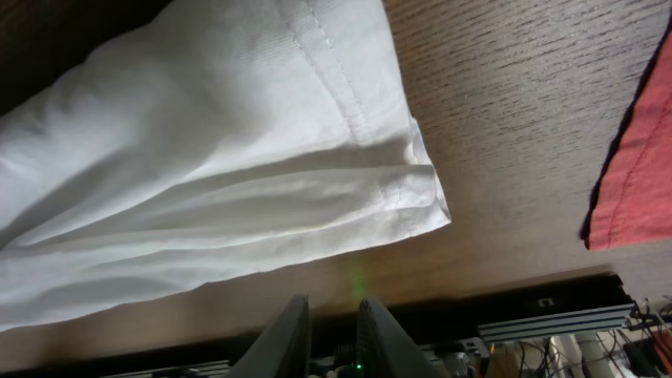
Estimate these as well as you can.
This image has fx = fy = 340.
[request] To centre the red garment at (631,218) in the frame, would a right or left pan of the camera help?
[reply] right
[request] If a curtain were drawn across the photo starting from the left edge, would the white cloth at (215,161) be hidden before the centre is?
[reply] yes
